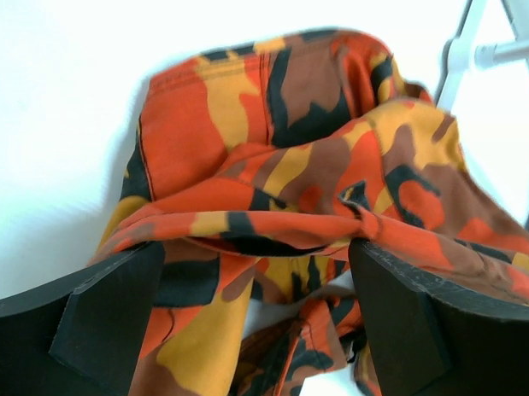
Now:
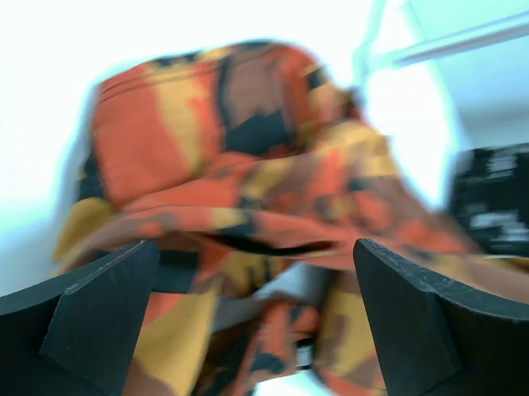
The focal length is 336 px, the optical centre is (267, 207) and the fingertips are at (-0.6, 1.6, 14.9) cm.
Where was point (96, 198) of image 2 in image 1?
[137, 196]
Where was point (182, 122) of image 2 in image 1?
[233, 118]
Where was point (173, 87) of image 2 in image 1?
[227, 81]
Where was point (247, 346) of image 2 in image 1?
[286, 346]
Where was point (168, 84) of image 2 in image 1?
[222, 77]
